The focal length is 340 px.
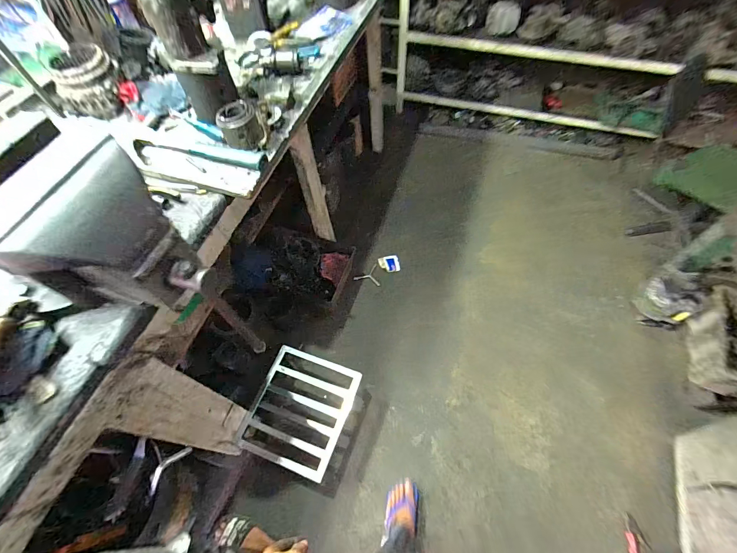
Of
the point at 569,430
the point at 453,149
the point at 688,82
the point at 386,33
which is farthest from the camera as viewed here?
the point at 453,149

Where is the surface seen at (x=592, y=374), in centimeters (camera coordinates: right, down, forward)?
(91.7, 40.1, 140.7)

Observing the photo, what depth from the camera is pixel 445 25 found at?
1820mm

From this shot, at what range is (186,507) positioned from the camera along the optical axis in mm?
1019

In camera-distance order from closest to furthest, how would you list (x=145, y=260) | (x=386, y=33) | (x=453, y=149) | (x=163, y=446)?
1. (x=145, y=260)
2. (x=163, y=446)
3. (x=386, y=33)
4. (x=453, y=149)

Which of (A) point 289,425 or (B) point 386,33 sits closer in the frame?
(A) point 289,425

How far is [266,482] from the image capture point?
48.80 inches

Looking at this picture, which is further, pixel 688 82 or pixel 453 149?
pixel 453 149

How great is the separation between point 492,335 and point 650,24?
1770 mm

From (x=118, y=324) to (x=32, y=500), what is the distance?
28.1cm

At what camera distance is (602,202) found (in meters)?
1.921

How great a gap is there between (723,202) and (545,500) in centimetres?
152.8

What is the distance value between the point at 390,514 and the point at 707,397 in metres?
1.246

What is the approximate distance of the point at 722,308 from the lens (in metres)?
1.272

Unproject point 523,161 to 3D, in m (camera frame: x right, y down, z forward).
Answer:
(0.924, -0.685, 2.057)

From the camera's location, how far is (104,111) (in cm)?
83.5

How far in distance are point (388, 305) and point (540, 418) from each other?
2.427ft

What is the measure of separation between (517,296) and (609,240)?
68.9 cm

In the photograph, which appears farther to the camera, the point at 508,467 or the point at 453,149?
the point at 453,149

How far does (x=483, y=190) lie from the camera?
2.120 meters

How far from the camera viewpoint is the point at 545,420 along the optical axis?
51.67 inches

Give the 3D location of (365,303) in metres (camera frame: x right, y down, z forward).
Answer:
(-0.012, 0.122, 1.528)

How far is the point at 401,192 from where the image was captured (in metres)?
1.899
